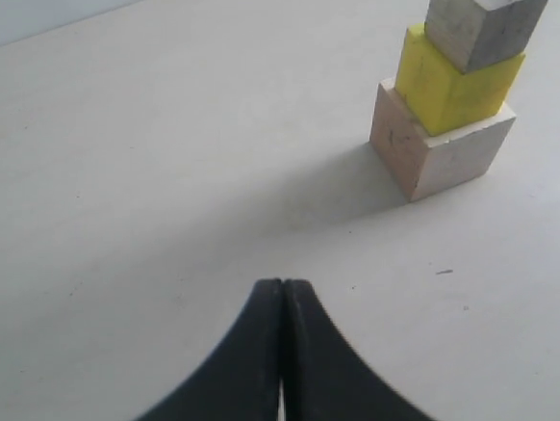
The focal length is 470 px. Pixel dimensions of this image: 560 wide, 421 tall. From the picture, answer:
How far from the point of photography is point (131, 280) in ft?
1.332

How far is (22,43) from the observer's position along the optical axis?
22.51 inches

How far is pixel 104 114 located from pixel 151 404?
301mm

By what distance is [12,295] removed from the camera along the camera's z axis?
0.406 metres

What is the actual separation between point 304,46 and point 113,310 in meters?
0.351

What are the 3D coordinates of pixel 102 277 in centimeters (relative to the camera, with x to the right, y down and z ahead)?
(-15.1, 5.7, 40.9)

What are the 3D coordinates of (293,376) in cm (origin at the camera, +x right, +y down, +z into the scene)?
(0.2, 2.9, 8.7)

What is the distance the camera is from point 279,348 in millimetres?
95

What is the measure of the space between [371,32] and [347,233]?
0.883 feet

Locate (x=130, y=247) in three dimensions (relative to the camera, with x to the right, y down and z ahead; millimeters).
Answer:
(-132, 32, 422)

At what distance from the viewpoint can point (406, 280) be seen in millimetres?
392

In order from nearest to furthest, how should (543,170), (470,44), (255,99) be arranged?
(470,44) → (543,170) → (255,99)

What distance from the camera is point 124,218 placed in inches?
17.24

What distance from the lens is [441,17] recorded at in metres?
0.315

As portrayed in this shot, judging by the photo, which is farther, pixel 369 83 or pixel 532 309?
pixel 369 83

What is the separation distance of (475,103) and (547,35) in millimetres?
266

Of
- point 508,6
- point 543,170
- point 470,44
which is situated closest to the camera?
point 508,6

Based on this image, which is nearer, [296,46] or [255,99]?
[255,99]

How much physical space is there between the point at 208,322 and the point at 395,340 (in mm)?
147

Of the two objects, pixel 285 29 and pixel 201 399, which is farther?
pixel 285 29

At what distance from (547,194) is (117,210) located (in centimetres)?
39.0

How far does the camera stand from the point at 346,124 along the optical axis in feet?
1.575

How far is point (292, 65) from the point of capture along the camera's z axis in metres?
0.529
